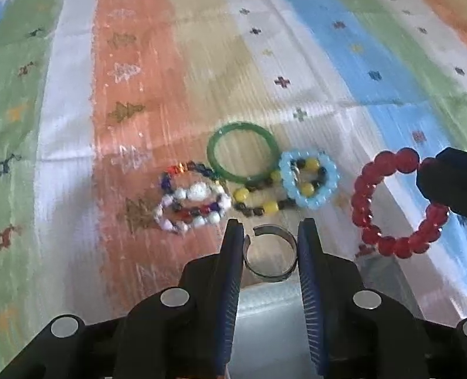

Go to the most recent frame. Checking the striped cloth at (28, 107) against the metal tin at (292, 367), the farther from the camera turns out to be the striped cloth.
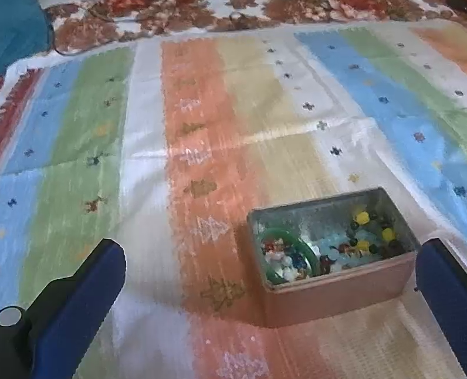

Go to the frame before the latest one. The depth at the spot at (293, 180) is 34.4 cm.
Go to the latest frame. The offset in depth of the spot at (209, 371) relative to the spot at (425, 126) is -23.4 cm.
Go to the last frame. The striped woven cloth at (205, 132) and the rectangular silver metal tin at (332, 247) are 26.4 cm apart.
